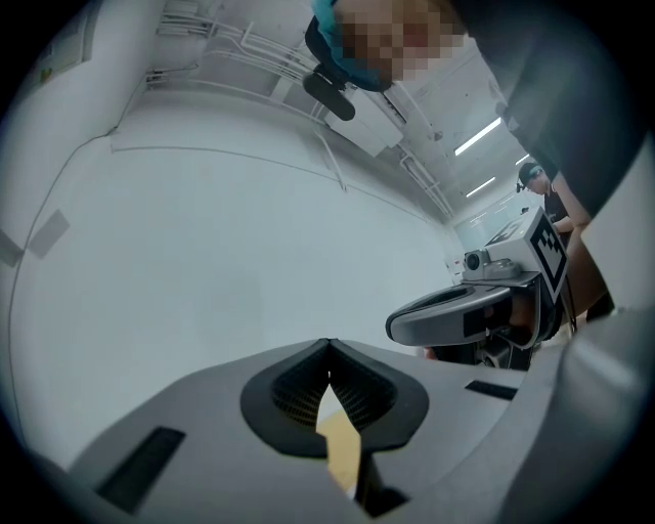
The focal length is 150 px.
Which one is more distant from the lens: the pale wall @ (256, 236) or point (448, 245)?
Point (448, 245).
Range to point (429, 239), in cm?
234.8 cm.
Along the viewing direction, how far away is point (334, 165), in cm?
136.8 cm.
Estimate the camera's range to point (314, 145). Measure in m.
1.349 m.
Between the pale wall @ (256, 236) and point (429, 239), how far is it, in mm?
2687 mm.
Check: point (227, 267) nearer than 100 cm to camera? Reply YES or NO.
YES.
